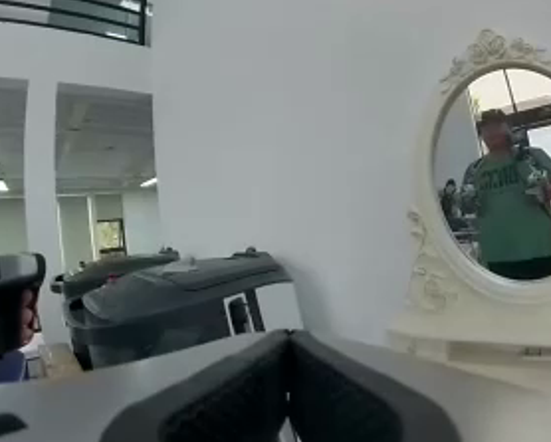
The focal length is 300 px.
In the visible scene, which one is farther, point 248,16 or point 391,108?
point 248,16

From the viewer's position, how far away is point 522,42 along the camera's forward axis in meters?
0.53

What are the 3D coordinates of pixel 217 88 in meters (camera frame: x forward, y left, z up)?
(1.549, 0.332, 0.736)

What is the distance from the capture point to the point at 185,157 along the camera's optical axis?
6.227ft

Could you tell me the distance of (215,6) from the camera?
151.5cm

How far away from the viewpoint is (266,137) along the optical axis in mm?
1289

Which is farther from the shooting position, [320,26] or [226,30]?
[226,30]

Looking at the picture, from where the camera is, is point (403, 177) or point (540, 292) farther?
point (403, 177)

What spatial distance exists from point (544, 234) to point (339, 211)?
64.0 centimetres

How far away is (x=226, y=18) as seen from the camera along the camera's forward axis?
4.685ft

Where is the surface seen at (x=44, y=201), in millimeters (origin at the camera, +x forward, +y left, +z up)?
(1776, 1588, 103)

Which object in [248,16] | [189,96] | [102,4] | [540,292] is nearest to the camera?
[540,292]

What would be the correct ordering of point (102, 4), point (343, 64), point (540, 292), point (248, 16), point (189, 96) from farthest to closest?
point (102, 4)
point (189, 96)
point (248, 16)
point (343, 64)
point (540, 292)

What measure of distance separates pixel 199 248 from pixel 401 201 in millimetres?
1350

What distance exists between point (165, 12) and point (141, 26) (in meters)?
0.46

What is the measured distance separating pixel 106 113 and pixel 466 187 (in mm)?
3015

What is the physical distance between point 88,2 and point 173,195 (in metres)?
1.99

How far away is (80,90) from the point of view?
1993mm

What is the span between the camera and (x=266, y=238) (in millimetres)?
1374

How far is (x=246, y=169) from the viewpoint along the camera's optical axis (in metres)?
1.42

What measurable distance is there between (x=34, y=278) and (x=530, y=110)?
1001 millimetres

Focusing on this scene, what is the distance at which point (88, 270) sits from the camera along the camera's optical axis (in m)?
1.35

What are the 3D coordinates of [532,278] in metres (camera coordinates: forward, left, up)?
(0.638, -0.672, -0.169)
